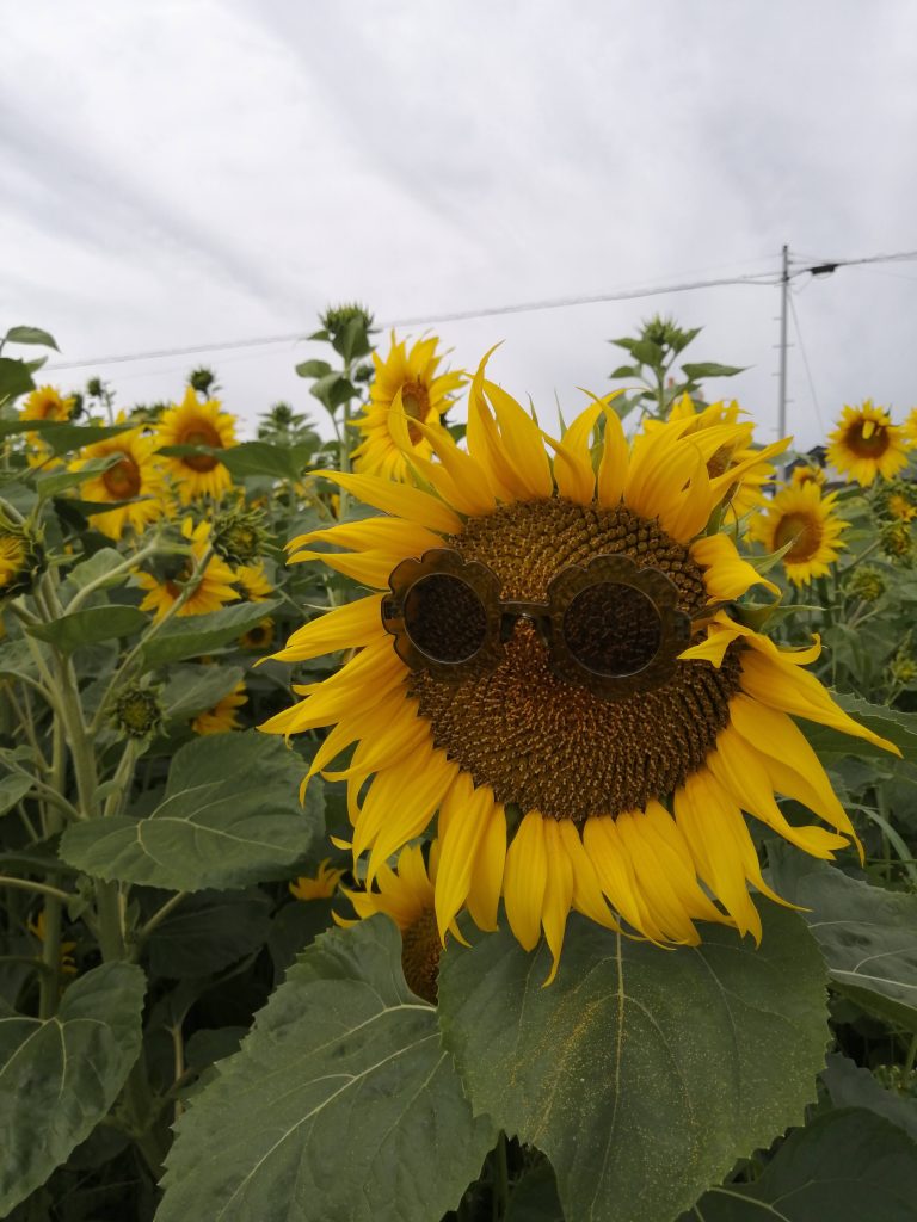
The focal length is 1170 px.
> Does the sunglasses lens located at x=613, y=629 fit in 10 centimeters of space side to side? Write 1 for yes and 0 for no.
1
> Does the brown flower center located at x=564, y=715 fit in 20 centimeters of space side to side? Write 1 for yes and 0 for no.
1
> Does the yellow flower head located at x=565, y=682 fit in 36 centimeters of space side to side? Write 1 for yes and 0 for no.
1
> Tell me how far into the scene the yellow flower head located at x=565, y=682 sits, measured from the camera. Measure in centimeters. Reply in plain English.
In camera coordinates, the yellow flower head located at x=565, y=682 has a depth of 54 centimeters.
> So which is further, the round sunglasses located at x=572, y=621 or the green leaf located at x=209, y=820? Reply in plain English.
Between the green leaf located at x=209, y=820 and the round sunglasses located at x=572, y=621, the one that lies farther from the camera is the green leaf.
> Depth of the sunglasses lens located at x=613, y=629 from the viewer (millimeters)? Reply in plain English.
Looking through the camera, the sunglasses lens located at x=613, y=629 is about 515 millimeters away.
